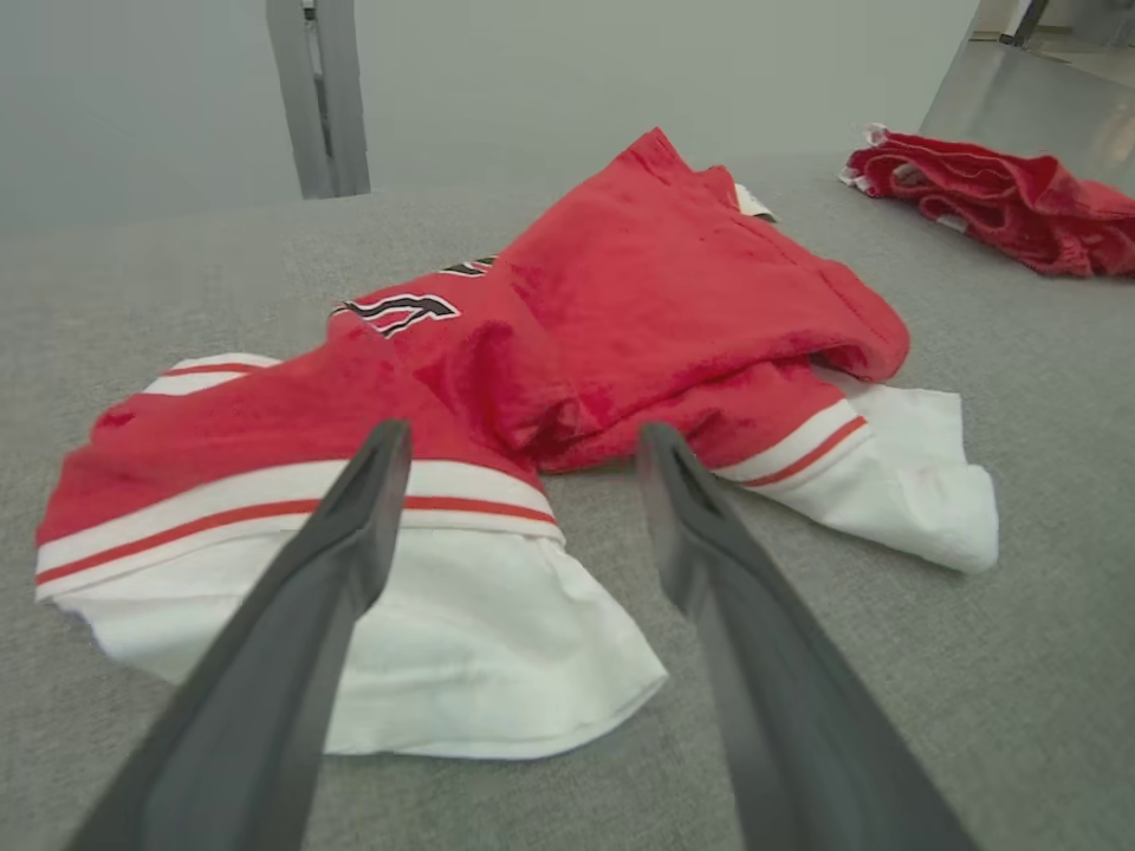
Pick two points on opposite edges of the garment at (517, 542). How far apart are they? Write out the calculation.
True span ~ 16.1 cm
Endpoints: (406, 284), (600, 733)
Span in the image = sqrt((600 - 406)**2 + (733 - 284)**2) = 489 px
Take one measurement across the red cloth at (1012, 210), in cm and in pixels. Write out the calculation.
True span ~ 5.3 cm
Endpoints: (996, 246), (1036, 158)
Span in the image = sqrt((1036 - 996)**2 + (246 - 158)**2) = 97 px
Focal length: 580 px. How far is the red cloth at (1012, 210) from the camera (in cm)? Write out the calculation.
Depth = focal length * true span / span in the image = 580 * 5.3 / 97 = 31.7 cm
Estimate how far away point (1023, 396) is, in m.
0.26
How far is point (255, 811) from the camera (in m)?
0.06
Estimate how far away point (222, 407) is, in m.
0.17
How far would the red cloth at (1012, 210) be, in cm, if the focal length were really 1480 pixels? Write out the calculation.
Depth = focal length * true span / span in the image = 1480 * 5.3 / 97 = 80.9 cm
